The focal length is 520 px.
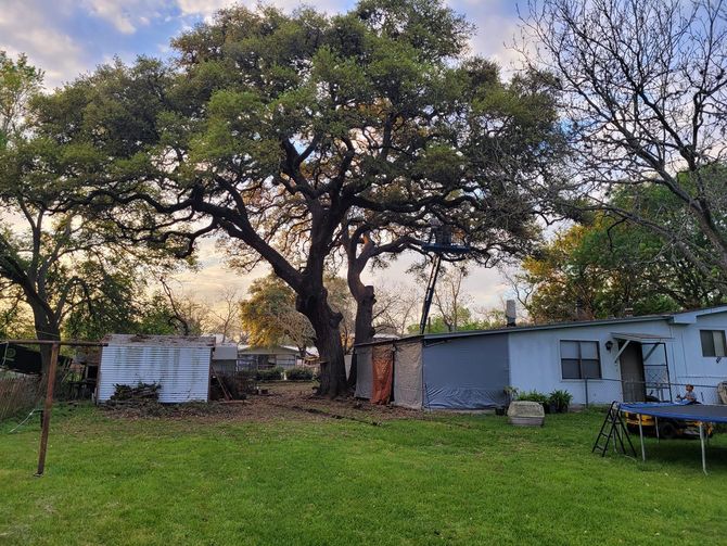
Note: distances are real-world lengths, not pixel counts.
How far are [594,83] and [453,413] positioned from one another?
34.1ft

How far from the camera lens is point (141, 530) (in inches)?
200

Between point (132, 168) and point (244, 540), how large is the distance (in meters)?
12.3

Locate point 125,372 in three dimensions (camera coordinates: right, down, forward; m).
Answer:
(-7.90, 3.31, 17.38)

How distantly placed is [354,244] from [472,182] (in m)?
8.42

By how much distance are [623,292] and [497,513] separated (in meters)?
26.9

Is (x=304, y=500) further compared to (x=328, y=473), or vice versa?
(x=328, y=473)

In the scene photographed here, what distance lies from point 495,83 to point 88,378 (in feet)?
60.2

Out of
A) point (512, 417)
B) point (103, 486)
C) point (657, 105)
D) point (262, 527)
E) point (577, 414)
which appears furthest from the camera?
point (577, 414)

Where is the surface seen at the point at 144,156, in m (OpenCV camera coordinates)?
(-6.14, -3.26, 14.72)

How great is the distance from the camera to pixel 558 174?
30.1 ft

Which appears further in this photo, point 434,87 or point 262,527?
point 434,87

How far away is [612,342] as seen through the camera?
58.6 ft

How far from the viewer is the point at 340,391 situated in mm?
21531

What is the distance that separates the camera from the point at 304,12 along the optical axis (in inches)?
655

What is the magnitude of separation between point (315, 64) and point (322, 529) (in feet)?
41.9

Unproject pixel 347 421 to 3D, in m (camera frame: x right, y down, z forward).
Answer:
(-0.41, 3.84, 13.54)

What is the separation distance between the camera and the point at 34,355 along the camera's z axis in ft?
74.2

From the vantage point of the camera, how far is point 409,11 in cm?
1691

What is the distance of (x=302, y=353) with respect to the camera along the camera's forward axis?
48250mm

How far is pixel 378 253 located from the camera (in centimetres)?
2412

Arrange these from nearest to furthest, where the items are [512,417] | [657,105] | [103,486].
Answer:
[103,486] → [657,105] → [512,417]

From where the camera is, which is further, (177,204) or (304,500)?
(177,204)
